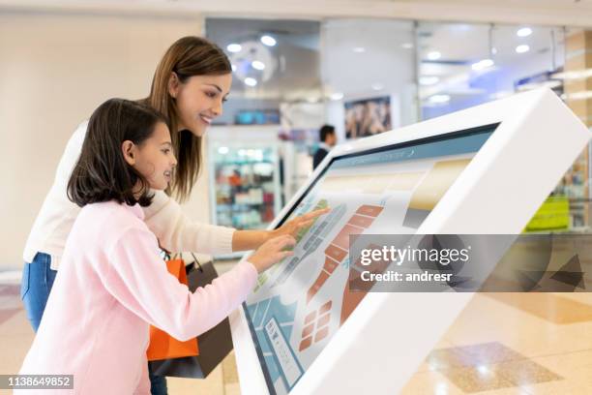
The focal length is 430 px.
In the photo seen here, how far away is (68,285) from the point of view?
69 cm

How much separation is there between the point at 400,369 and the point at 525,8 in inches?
251

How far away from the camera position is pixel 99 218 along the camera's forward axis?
2.17 feet

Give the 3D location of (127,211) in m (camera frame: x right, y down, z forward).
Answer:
(-0.27, 0.02, 0.68)

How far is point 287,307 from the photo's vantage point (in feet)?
2.24

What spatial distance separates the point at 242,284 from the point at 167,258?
0.59m

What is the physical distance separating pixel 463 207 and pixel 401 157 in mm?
291

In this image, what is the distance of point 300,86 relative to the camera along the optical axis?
17.4 ft

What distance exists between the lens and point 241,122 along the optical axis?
208 inches

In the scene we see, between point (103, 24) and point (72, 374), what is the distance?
5.05m

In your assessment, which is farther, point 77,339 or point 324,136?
point 324,136

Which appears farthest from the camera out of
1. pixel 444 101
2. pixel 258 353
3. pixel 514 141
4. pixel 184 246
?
pixel 444 101

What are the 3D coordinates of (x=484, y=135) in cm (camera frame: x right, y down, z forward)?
(21, -7, 48)

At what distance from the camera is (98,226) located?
2.15 ft

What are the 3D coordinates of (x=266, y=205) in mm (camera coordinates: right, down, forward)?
(-387, 108, 5570)

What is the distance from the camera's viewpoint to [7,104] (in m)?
4.75

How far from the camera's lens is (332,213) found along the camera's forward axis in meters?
0.80

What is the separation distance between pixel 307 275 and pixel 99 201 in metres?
0.36

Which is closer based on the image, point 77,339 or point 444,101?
point 77,339

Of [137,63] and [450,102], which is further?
[450,102]

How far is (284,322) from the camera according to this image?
0.65 m

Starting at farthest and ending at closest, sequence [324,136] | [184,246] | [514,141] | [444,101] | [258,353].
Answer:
[444,101] > [324,136] > [184,246] > [258,353] > [514,141]

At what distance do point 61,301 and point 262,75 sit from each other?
16.0 ft
